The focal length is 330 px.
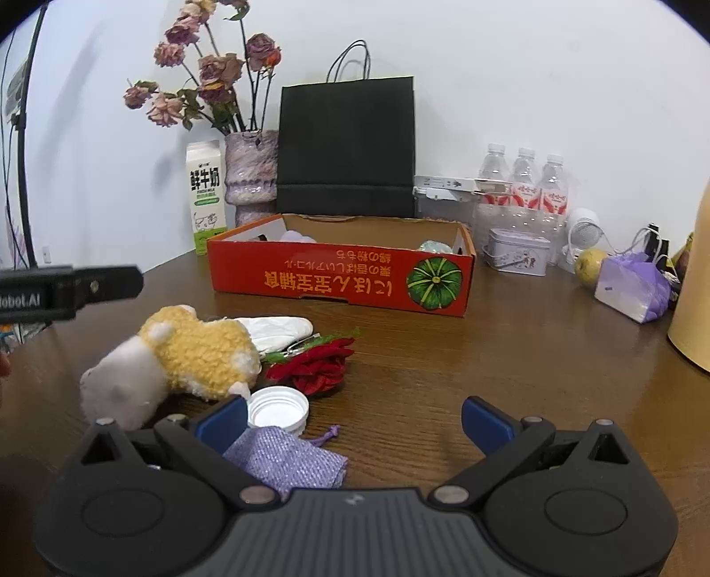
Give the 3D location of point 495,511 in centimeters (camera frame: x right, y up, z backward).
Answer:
(2.5, -3.5, -4.9)

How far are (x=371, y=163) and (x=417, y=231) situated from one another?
144mm

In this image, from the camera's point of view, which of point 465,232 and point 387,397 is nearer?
point 387,397

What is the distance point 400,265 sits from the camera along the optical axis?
34.2 centimetres

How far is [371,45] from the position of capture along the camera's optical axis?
0.507 metres

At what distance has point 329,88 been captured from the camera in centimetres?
48.2

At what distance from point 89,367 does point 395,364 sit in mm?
301

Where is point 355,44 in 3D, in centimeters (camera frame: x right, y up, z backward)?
(-0.2, 57.7, -51.0)

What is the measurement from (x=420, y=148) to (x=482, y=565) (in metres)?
0.682

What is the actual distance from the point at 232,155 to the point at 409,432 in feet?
1.947

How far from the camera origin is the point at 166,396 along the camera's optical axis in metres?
0.200

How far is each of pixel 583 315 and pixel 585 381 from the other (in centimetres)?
16.8

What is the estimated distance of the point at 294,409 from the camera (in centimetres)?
19.5

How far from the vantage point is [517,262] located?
508 millimetres

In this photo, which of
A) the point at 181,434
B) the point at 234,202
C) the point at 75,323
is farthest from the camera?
the point at 234,202

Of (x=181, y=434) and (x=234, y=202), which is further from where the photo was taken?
(x=234, y=202)

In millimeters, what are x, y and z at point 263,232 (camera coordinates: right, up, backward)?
(-153, 146, -519)

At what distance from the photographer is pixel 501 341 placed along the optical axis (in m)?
0.305

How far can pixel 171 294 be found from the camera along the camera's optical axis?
417 mm

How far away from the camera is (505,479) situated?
6.1 centimetres

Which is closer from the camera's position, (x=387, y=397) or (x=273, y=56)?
(x=387, y=397)

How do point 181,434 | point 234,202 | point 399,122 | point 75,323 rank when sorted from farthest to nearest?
1. point 234,202
2. point 399,122
3. point 75,323
4. point 181,434

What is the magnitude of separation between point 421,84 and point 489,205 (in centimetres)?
28.4
